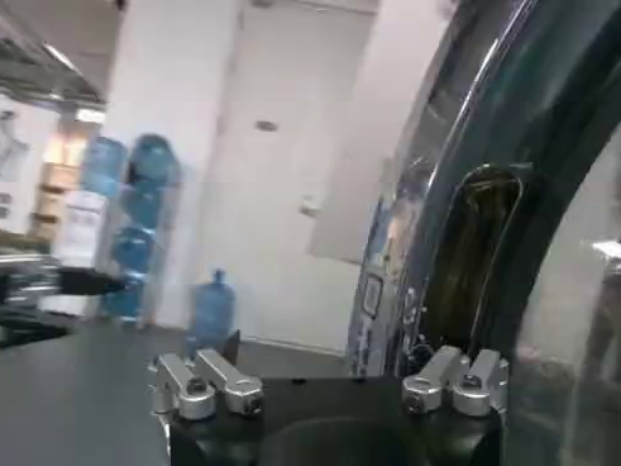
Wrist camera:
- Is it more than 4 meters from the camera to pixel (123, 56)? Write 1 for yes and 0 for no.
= 0
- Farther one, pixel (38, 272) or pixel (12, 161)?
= pixel (12, 161)
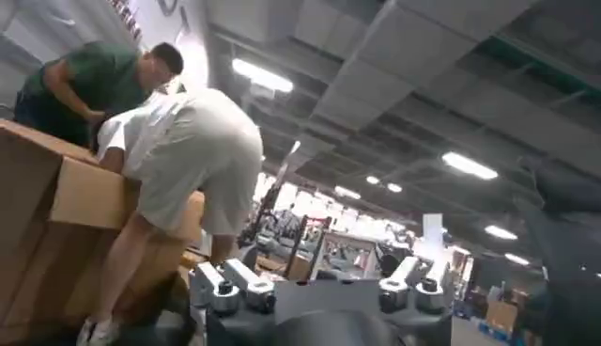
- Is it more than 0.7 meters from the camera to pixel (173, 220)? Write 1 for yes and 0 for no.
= 1
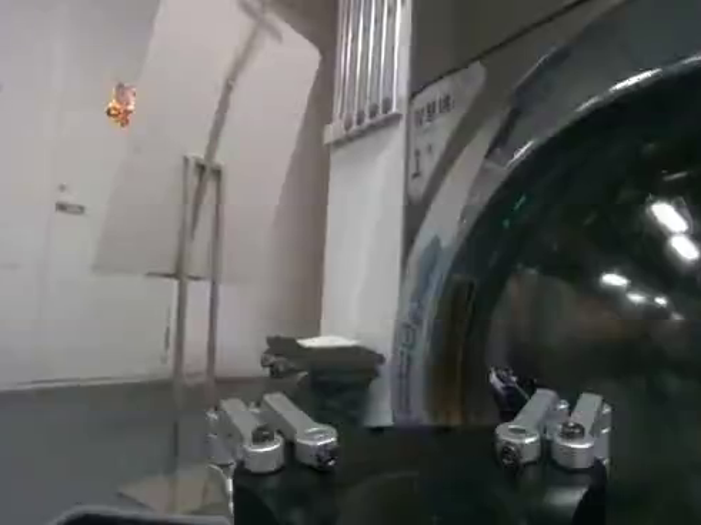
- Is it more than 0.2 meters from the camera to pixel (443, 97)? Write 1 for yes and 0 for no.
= 1
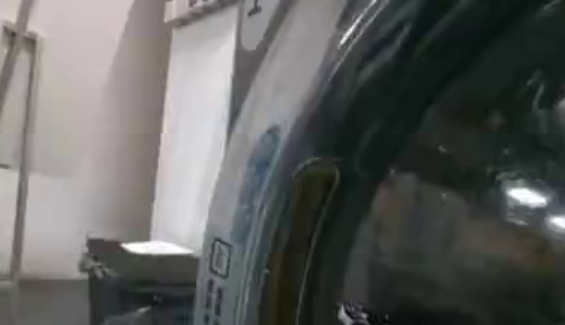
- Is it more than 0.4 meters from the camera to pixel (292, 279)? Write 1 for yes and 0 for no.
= 0
